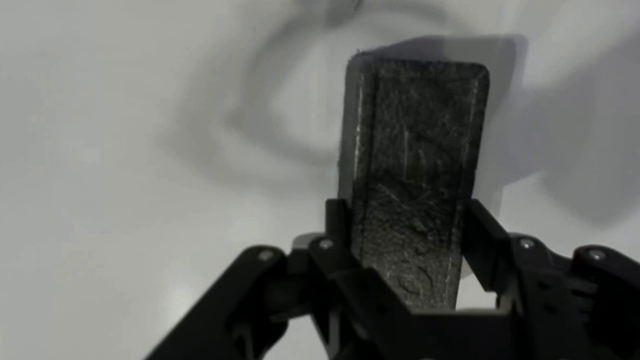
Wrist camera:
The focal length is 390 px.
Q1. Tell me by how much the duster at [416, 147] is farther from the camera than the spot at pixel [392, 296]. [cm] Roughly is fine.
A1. 5 centimeters.

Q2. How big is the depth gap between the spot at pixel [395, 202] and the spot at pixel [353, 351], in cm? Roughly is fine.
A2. 7 centimeters.

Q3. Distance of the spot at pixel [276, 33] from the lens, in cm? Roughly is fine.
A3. 16 centimeters.

